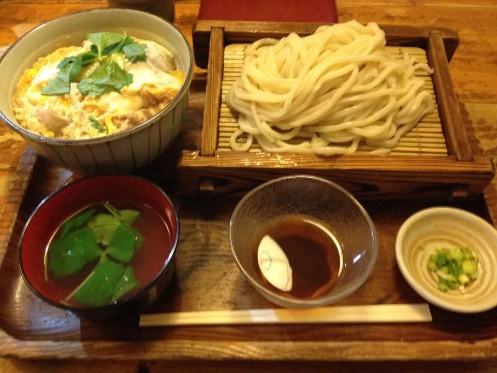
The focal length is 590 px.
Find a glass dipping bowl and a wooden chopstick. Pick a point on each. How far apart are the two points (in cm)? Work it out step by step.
Glass dipping bowl: at (317, 210), depth: about 43.7 cm
Wooden chopstick: at (295, 316), depth: about 40.1 cm
Gap in the image plane: about 7.3 cm
Depth gap = 43.7 - 40.1 = 3.6 cm
Total distance = sqrt(gap in the image plane^2 + depth gap^2) = sqrt(7.3^2 + 3.6^2) = 8.1 cm
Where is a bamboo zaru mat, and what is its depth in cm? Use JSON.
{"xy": [405, 146], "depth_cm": 45.7}
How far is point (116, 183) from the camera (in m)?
0.418
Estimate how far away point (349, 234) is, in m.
0.423
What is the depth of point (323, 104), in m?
0.457
